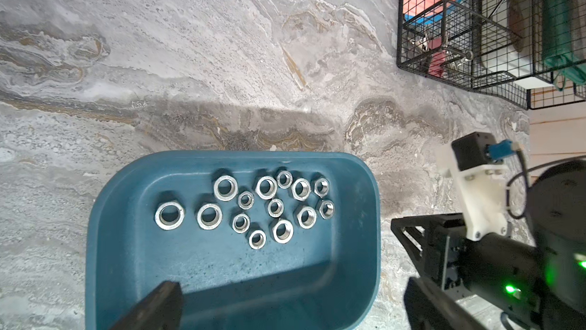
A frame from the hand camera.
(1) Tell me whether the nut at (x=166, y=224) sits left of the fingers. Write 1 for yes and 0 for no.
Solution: 1
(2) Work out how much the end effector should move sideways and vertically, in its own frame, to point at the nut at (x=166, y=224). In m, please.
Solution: The alignment correction needed for the nut at (x=166, y=224) in the gripper's frame is 0.114 meters to the left and 0.063 meters down.
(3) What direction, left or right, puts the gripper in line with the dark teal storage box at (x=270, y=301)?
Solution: For the dark teal storage box at (x=270, y=301), it's left.
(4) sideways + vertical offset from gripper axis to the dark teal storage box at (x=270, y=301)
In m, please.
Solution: To line the gripper up with the dark teal storage box at (x=270, y=301) in its own frame, it should move 0.025 meters to the left and 0.161 meters down.
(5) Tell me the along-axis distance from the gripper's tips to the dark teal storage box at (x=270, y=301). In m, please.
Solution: 0.098 meters ahead.
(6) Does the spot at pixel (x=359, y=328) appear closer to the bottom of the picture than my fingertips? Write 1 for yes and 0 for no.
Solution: 1.
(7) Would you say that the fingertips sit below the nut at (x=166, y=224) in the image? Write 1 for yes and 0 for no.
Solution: 1.
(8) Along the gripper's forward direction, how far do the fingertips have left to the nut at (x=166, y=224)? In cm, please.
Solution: About 10.2 centimeters along the axis.
